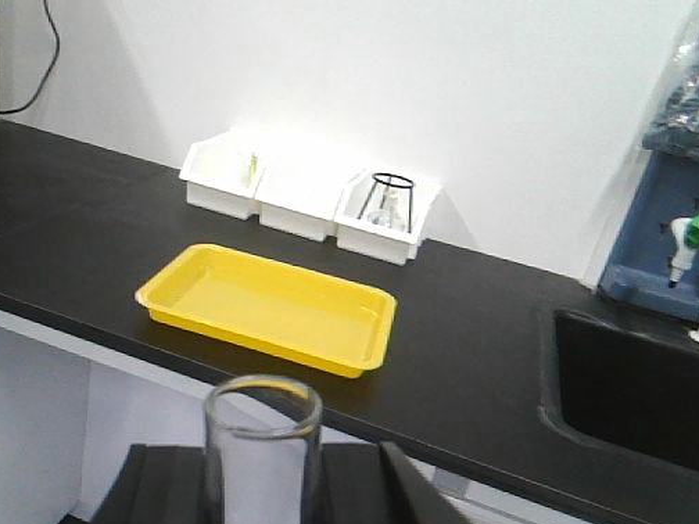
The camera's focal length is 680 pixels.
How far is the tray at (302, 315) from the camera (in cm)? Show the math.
Real span ≈ 33.3 cm
Endpoints: (155, 275), (387, 339)
Span in pixels = √((387 - 155)² + (339 - 275)²) = 241 px
Depth = focal length × real span / span in pixels = 680 × 33.3 / 241 = 94.0 cm
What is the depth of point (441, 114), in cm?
134.8
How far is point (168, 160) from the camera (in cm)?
159.1
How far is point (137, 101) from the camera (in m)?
1.563
